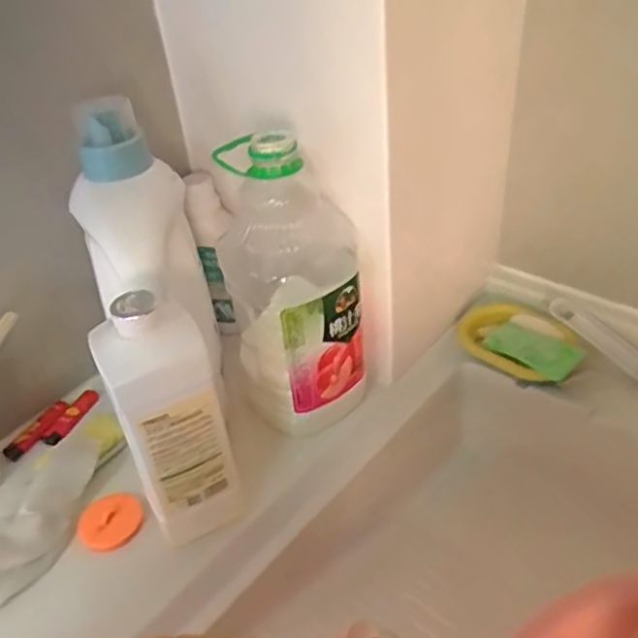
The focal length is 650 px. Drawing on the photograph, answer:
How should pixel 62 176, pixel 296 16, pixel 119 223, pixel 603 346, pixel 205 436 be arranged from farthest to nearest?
pixel 62 176 > pixel 603 346 > pixel 296 16 > pixel 119 223 > pixel 205 436

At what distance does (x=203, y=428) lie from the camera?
51.0 cm

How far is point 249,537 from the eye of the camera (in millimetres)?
580

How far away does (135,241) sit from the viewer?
0.574 meters

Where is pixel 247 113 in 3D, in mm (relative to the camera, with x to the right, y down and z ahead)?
(-78, -224, 709)

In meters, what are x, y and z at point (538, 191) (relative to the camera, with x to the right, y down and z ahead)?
(0.254, -0.147, 0.749)

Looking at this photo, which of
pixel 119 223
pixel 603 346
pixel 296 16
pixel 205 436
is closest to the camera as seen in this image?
pixel 205 436

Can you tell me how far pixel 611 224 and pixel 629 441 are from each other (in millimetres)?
239

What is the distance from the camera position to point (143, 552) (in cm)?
57.3

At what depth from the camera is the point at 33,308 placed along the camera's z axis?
669mm

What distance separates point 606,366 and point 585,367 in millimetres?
22

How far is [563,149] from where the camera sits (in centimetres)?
71.4

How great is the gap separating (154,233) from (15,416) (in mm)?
332

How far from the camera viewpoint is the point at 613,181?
0.696 metres

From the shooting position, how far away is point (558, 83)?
681 mm

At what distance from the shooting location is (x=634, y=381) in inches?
26.55

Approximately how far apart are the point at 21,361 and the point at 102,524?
0.728ft

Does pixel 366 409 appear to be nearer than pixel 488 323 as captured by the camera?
Yes

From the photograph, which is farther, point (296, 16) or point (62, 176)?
point (62, 176)

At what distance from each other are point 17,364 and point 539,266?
1.983ft

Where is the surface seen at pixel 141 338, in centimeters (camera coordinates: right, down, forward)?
(-12.9, 1.4, 47.0)

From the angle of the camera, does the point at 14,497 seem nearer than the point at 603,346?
Yes

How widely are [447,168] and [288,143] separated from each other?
176mm
